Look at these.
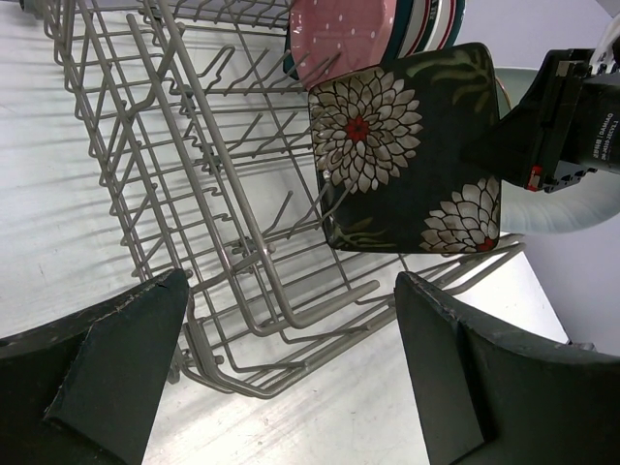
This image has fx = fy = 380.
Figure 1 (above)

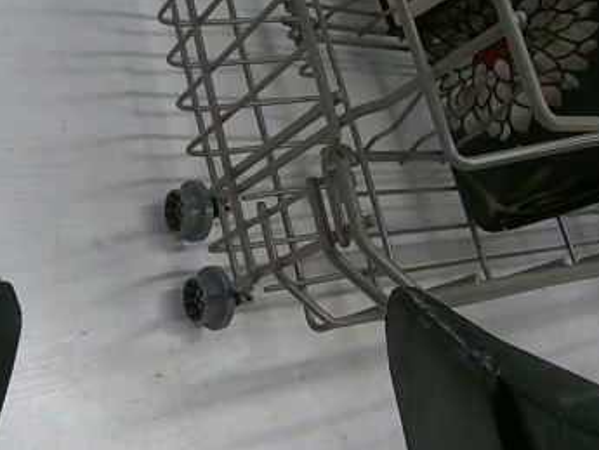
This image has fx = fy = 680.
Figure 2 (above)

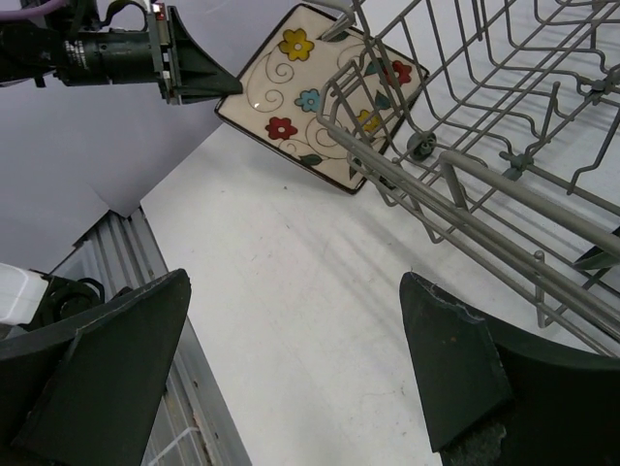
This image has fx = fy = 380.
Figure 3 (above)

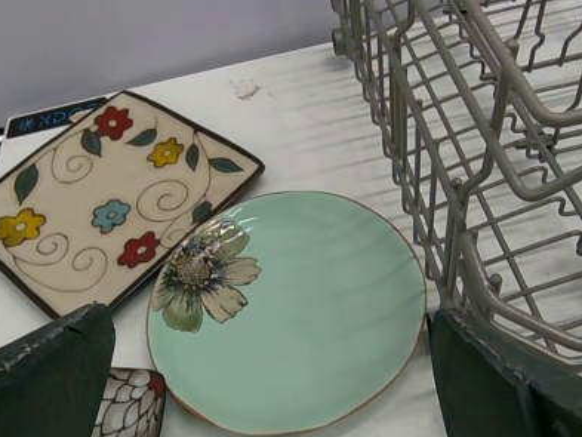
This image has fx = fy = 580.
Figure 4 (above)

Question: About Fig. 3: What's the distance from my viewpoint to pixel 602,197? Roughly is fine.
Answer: around 32 centimeters

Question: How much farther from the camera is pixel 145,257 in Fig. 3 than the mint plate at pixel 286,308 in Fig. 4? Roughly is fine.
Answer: 20 centimeters

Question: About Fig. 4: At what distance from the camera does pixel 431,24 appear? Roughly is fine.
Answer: around 28 centimeters

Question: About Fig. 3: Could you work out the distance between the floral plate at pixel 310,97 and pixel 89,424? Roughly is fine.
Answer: around 45 centimeters

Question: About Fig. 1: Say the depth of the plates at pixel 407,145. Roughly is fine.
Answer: around 39 centimeters

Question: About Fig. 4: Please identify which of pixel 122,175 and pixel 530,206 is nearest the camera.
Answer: pixel 530,206

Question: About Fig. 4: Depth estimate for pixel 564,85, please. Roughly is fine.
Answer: around 51 centimeters

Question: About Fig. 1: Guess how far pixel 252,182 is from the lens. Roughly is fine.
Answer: around 47 centimeters

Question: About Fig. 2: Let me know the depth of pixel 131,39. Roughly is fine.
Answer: around 43 centimeters

